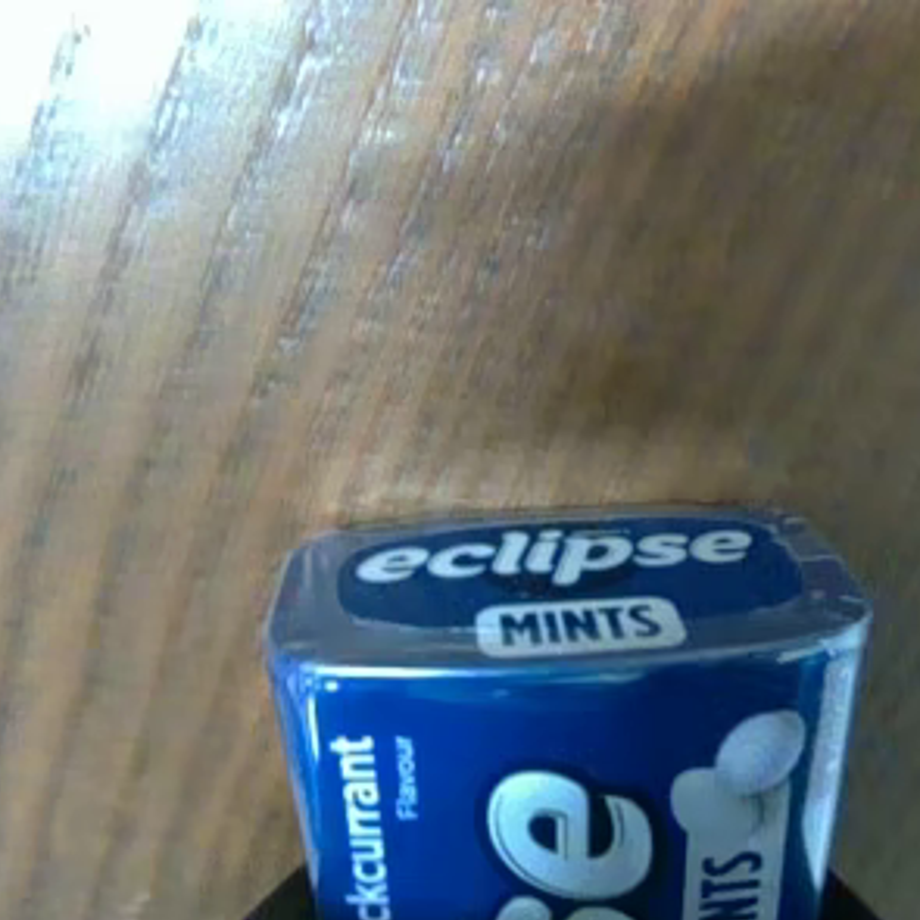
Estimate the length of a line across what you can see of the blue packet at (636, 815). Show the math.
Actual span ≈ 3.6 cm
Edges: (300, 815), (834, 815)
Apparent span = 834 − 300 = 534 px
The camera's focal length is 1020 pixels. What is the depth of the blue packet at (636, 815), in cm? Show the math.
Distance = focal length × actual span ÷ apparent span = 1020 × 3.6 ÷ 534 = 6.9 cm
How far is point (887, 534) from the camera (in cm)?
8.9
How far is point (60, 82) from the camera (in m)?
0.067
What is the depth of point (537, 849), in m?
0.068
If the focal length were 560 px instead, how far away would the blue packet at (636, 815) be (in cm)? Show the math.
Distance = focal length × actual span ÷ apparent span = 560 × 3.6 ÷ 534 = 3.8 cm
